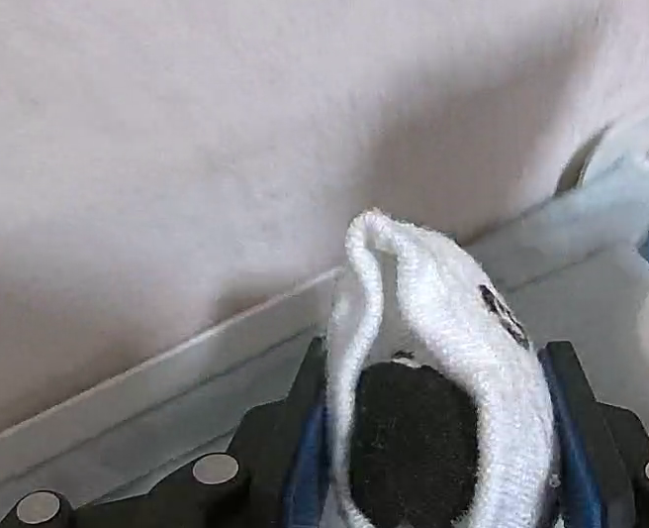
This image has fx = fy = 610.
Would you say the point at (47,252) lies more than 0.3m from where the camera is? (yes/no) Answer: No.
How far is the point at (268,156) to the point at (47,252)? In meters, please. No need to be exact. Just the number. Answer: 0.06
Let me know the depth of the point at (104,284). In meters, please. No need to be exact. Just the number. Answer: 0.15
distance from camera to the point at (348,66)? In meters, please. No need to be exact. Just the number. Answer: 0.14
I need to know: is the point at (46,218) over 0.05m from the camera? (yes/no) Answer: Yes.
